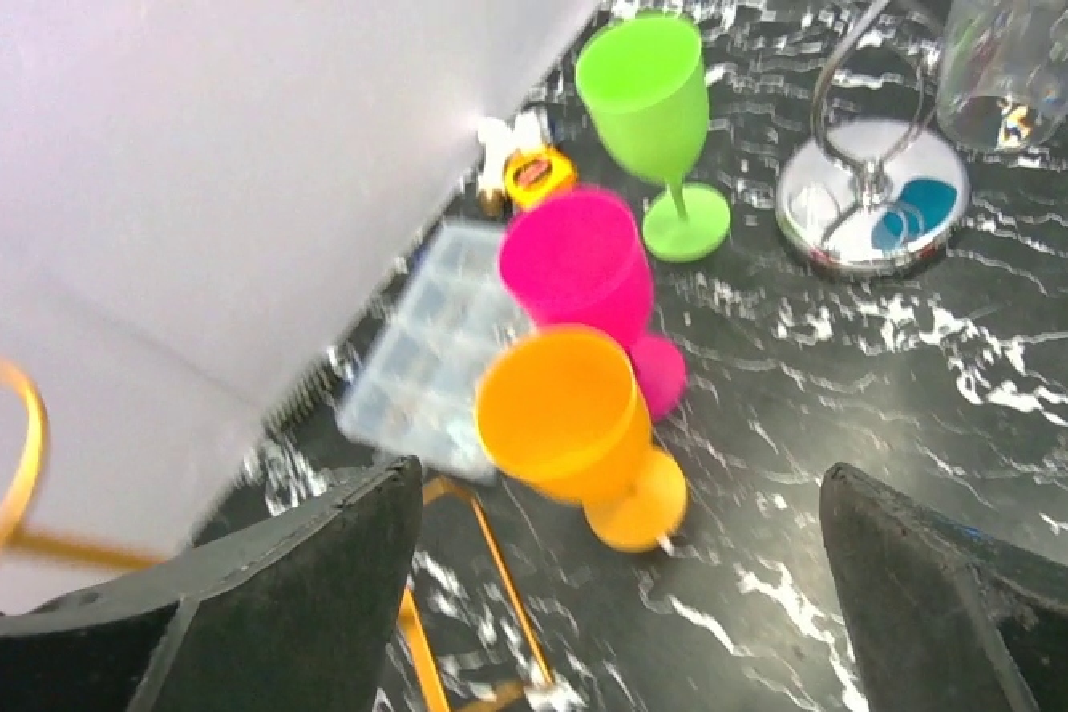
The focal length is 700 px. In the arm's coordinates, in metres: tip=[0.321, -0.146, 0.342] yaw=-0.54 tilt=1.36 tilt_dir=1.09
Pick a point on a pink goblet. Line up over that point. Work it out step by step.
Pink goblet: at (578, 279)
Spot straight below the gripper: (764, 654)
Offset right in the picture ≈ -0.086 m
Offset up in the picture ≈ 0.211 m
Picture right, in the arm's axes = (cos(yaw), sin(yaw)) = (cos(-0.54), sin(-0.54)) = (0.858, -0.514)
Picture up, in the arm's axes = (-sin(yaw), cos(yaw)) = (0.514, 0.858)
Move = offset right * picture right + offset up * picture up = -0.086 * (0.858, -0.514) + 0.211 * (0.514, 0.858) = (0.035, 0.225) m
Goal = tip + move = (0.321, -0.146) + (0.035, 0.225) = (0.356, 0.079) m
Distance to move = sqrt(0.035^2 + 0.225^2) = 0.228 m
Lined up before moving (within 0.02 m)? 0.228 >= 0.02, so no
